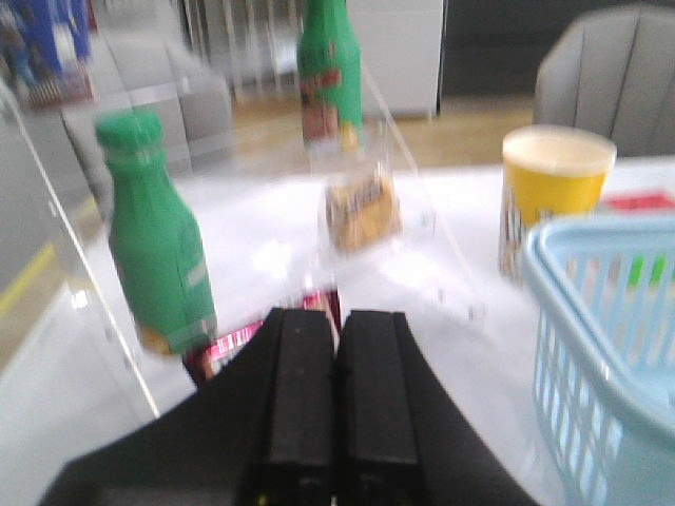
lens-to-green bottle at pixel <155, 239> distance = 36.9cm.
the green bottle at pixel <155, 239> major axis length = 19.0cm.
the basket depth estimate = 44.8cm.
